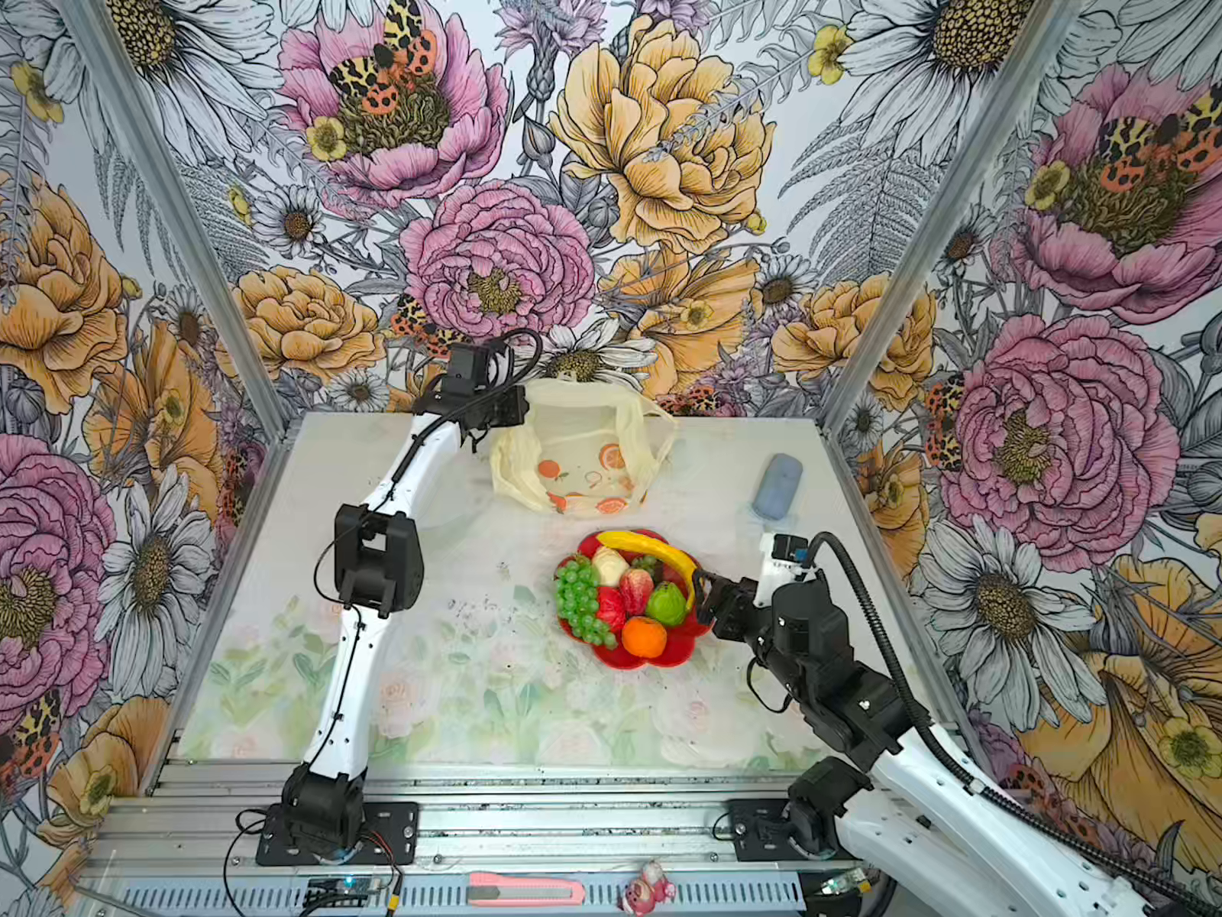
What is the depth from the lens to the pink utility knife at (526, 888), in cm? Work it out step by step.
True size ≈ 14.7 cm
Edge pixels: (467, 888), (586, 888)
Apparent size = 586 − 467 = 119 px
Focal length ≈ 580 px
Depth = focal length × true size ÷ apparent size = 580 × 14.7 ÷ 119 = 71.6 cm
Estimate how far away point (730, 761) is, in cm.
81.4
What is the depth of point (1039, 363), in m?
0.772
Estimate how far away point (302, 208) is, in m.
0.927
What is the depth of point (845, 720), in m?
0.553
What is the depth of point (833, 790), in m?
0.660
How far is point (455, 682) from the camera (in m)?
0.884
